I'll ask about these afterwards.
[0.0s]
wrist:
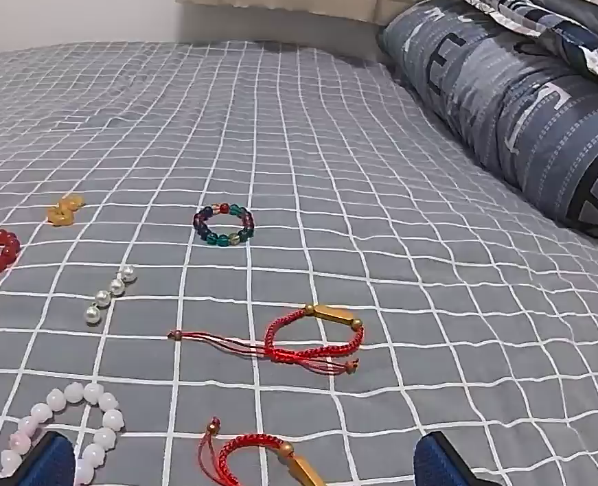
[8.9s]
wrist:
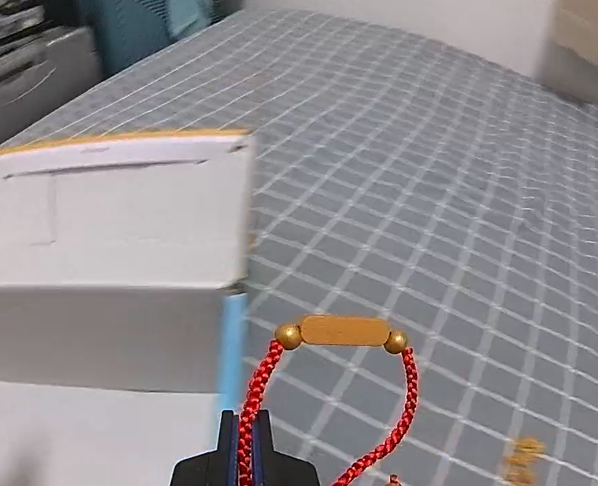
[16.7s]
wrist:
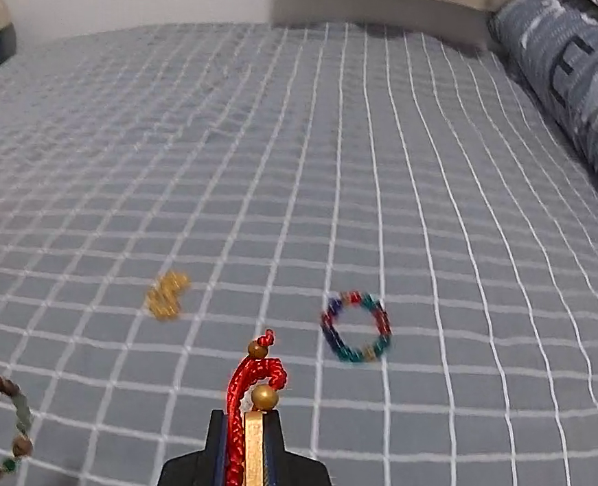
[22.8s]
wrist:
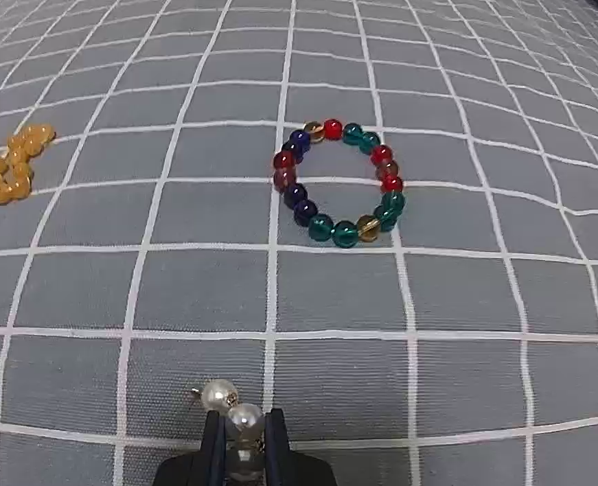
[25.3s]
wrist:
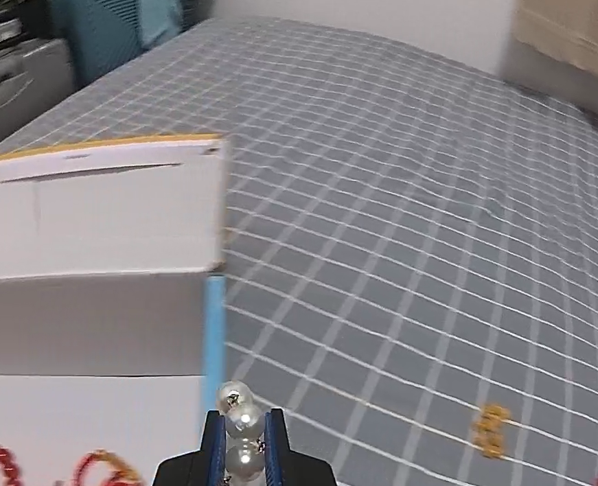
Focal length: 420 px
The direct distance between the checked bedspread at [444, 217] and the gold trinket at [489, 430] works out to 12.3in.
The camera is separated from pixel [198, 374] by 12.6in.
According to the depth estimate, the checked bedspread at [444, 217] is 21.9in from the camera.
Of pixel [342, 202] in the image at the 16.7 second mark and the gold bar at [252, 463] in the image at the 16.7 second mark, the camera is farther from pixel [342, 202] in the image at the 16.7 second mark.
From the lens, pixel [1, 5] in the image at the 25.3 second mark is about 27.3in away.
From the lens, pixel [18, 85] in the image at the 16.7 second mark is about 34.1in away.
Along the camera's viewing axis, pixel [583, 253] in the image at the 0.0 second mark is 18.8in out.
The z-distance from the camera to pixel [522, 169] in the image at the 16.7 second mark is 24.2in.
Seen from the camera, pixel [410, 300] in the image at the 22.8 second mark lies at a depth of 6.0in.
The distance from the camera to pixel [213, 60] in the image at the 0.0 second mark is 40.5in.
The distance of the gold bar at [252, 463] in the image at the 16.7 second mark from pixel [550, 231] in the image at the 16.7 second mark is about 20.3in.
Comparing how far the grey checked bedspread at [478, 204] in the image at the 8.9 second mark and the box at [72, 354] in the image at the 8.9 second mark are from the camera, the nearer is the box.
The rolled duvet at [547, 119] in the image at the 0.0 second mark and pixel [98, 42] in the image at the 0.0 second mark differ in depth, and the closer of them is the rolled duvet at [547, 119] in the image at the 0.0 second mark.
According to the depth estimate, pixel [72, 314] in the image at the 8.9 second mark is 8.8in from the camera.
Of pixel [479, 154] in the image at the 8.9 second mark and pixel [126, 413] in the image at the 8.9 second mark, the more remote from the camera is pixel [479, 154] in the image at the 8.9 second mark.
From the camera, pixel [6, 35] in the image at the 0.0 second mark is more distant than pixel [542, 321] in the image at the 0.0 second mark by 26.3in.
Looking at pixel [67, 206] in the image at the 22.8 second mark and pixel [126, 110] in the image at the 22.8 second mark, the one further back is pixel [126, 110] in the image at the 22.8 second mark.
